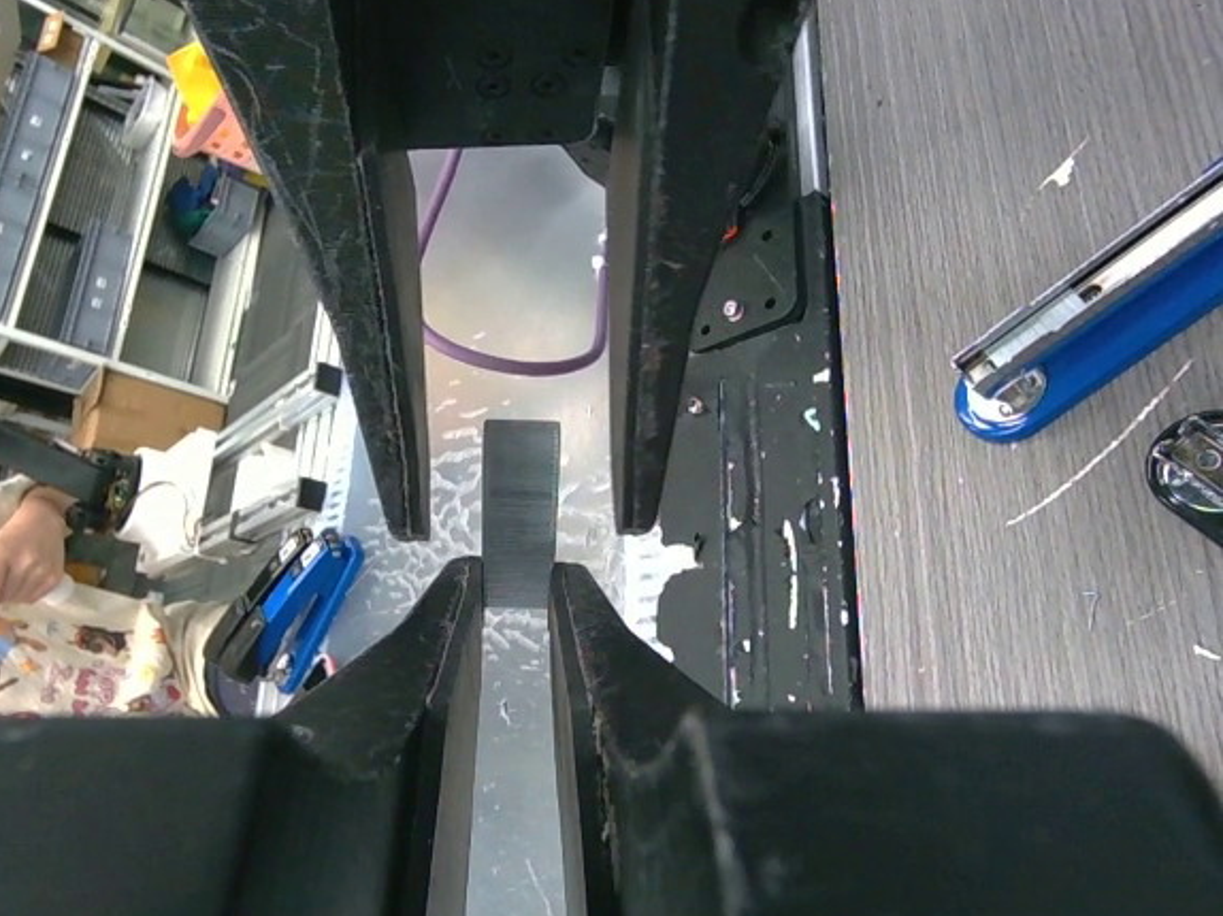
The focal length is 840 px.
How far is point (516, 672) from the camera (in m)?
0.50
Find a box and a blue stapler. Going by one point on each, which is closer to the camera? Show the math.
Box: at (122, 412), depth ≈ 332.1 cm
Blue stapler: at (1153, 282), depth ≈ 27.6 cm
Comparison: 27.6 < 332.1
Closer to the camera: blue stapler
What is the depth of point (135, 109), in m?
3.98
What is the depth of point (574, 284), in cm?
56.1
